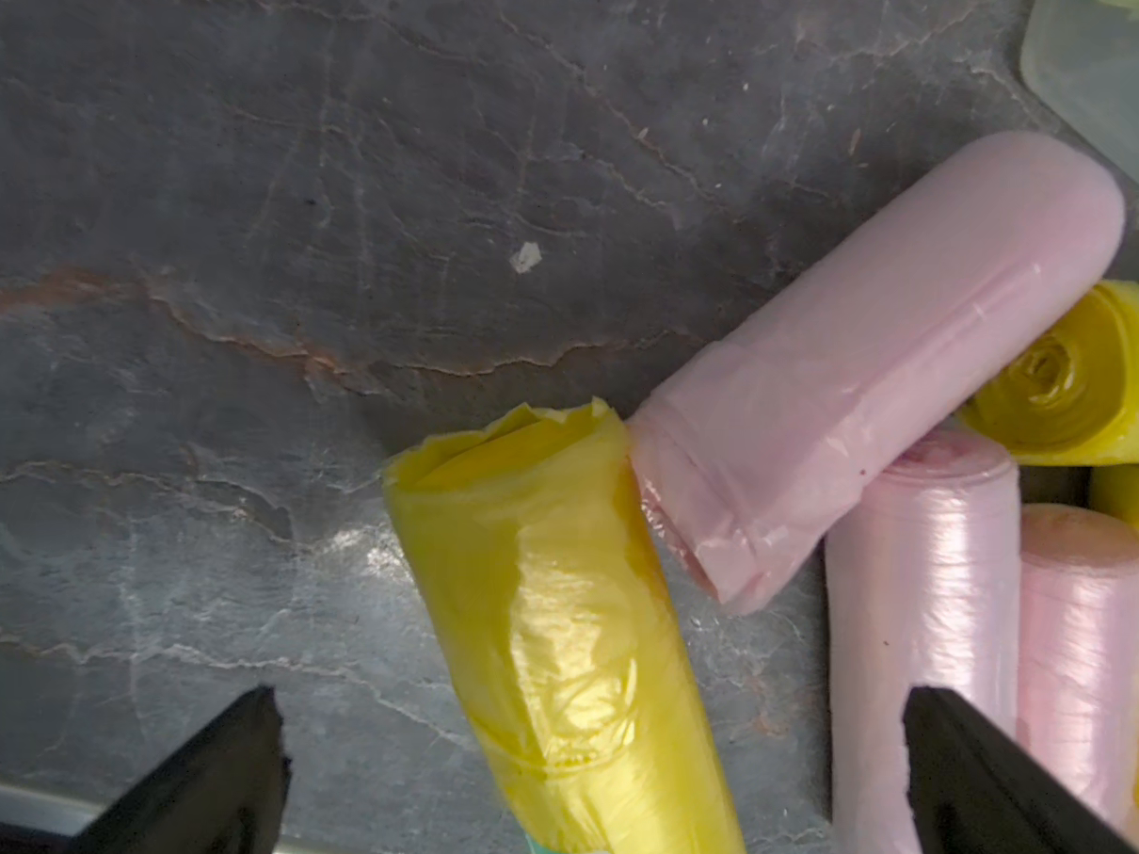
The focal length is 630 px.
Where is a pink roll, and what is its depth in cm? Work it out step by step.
Pixel: (794, 409)
Edge pixels: (803, 274), (943, 418)
Span in the image = √((943 − 803)² + (418 − 274)²) = 201 px
True span ≈ 4.5 cm
Depth = focal length × true span / span in the image = 630 × 4.5 / 201 = 14.1 cm
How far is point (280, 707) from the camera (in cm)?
15.8
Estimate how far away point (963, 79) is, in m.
0.188
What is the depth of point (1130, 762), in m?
0.197
